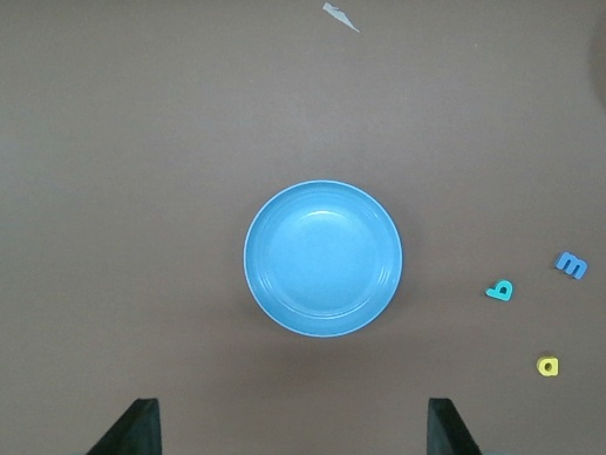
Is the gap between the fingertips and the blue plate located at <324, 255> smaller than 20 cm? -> no
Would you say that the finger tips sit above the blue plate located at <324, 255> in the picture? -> no
